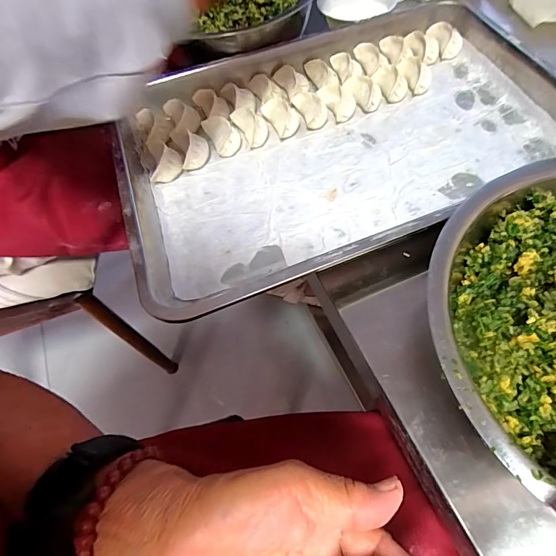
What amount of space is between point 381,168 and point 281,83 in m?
0.193

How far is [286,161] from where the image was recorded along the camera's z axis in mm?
457

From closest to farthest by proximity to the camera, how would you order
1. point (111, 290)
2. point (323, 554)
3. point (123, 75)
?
point (323, 554), point (123, 75), point (111, 290)

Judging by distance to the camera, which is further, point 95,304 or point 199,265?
point 95,304

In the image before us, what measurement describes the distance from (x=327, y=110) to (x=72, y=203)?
1.128 feet

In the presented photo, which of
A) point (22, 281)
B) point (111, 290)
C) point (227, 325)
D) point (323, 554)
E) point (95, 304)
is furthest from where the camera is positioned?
point (111, 290)

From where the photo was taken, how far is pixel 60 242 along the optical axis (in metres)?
0.546

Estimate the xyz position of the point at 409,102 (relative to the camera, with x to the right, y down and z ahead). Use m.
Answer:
(0.170, -0.224, 0.475)

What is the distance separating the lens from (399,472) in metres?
0.360

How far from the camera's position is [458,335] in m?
0.263

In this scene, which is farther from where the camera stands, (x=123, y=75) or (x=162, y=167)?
(x=162, y=167)

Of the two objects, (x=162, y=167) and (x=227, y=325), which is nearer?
(x=162, y=167)

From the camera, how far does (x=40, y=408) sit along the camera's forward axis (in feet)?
0.883

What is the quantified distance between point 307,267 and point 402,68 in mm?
340

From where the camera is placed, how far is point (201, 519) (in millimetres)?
189

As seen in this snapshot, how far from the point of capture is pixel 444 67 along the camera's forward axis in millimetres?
497

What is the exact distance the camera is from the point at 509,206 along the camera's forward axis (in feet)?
0.997

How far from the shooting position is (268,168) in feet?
1.492

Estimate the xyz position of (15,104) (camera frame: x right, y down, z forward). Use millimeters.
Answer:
(-165, -111, 273)

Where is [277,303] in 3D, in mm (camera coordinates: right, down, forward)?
(6, 65, 981)

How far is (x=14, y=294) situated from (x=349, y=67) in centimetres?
56.7

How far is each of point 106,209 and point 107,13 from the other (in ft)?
0.968

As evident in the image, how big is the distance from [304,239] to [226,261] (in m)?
0.082
